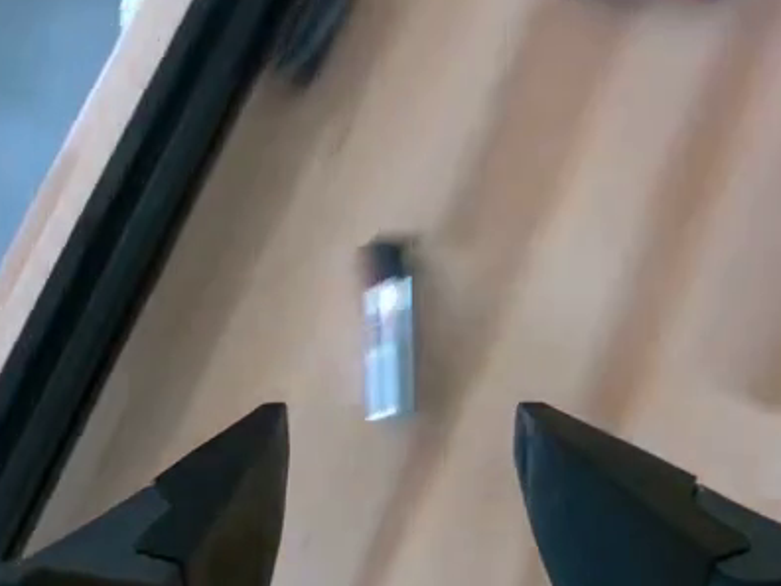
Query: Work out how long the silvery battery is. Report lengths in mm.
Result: 50
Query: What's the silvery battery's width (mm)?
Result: 14
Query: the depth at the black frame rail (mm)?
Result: 171
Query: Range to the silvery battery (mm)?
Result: 180
